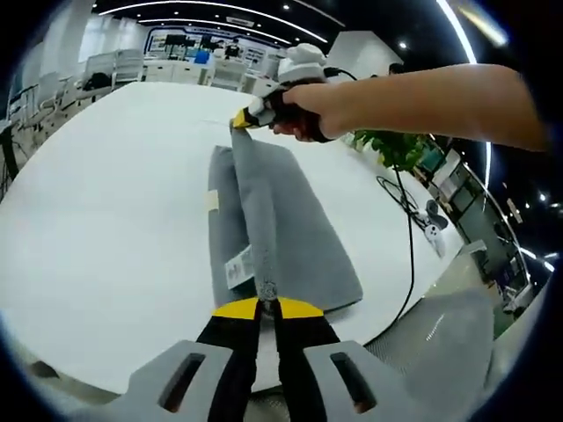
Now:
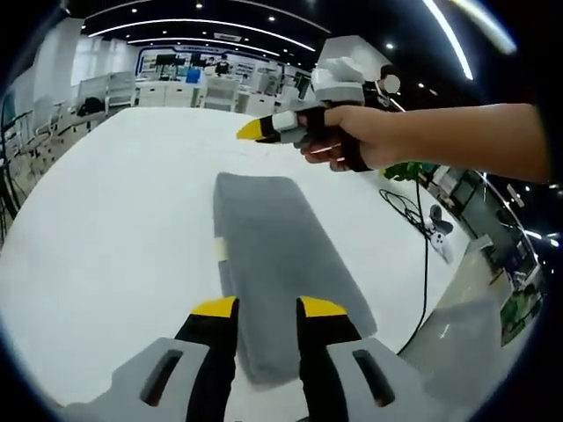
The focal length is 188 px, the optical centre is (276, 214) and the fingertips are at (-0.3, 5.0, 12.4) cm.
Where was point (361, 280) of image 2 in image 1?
[351, 252]
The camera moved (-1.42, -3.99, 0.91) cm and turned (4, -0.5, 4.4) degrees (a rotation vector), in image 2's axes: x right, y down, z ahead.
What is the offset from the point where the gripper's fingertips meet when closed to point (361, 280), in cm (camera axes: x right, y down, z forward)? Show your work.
Match in image 1: (351, 252)
Lens distortion: too large to triangulate
Depth ≈ 28.7 cm
Right of the camera ≈ 14.9 cm
Down from the camera ≈ 11.5 cm
Offset = (right, down, depth) − fingertips = (14.9, 11.5, 28.7) − (-0.3, 5.0, 12.4) = (15.2, 6.5, 16.3) cm
If I closed now, would that point be between the fingertips? no
